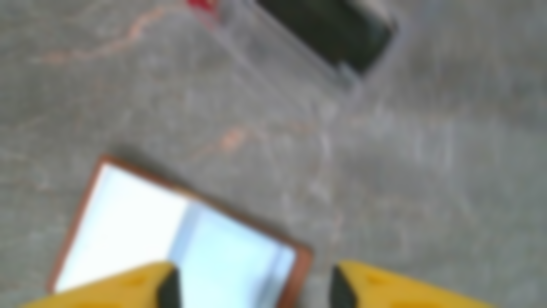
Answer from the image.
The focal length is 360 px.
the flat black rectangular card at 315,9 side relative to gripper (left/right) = Right
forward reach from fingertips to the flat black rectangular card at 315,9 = 0.112 meters
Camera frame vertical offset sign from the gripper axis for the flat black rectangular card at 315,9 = Up
